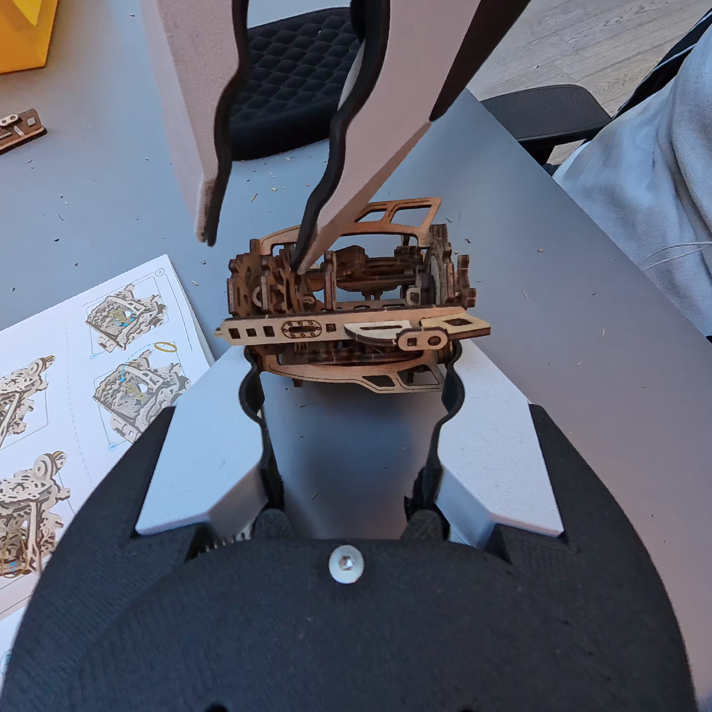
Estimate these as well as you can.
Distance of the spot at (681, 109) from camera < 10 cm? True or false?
false

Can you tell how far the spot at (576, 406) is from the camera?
16.1 cm from the camera.

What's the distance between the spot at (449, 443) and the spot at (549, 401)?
My estimate is 11.8 cm.

